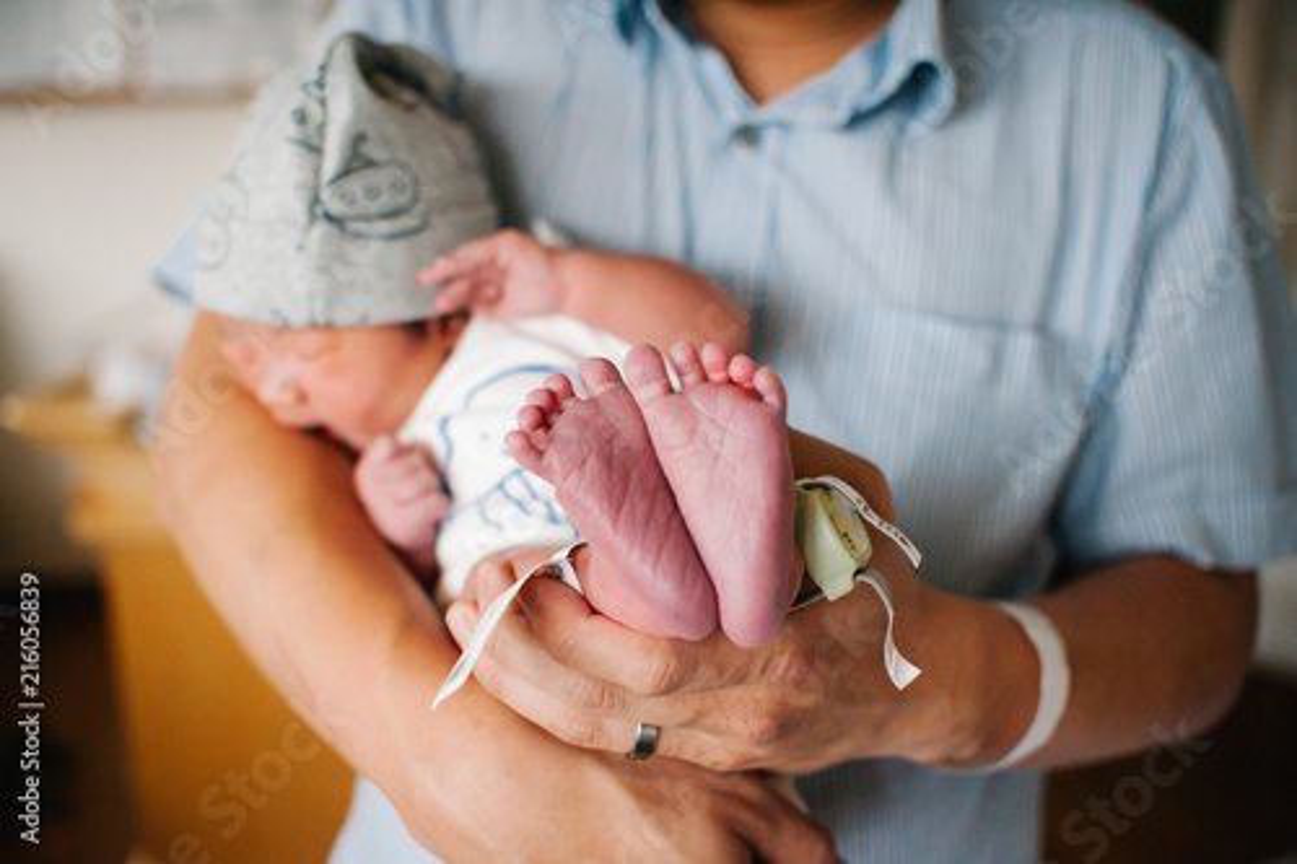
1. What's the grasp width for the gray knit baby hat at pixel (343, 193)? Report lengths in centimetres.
Around 11.0 cm, I'd say.
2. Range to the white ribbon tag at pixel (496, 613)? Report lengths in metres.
Somewhere near 0.303 m.
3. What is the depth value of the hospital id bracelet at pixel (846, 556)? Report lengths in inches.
Somewhere near 11.7 in.
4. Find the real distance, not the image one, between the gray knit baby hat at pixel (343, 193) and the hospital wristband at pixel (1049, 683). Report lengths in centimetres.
roughly 28.3 cm
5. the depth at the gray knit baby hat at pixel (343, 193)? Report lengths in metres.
Around 0.411 m.
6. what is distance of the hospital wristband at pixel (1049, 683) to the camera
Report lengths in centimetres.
Roughly 39.4 cm from the viewpoint.
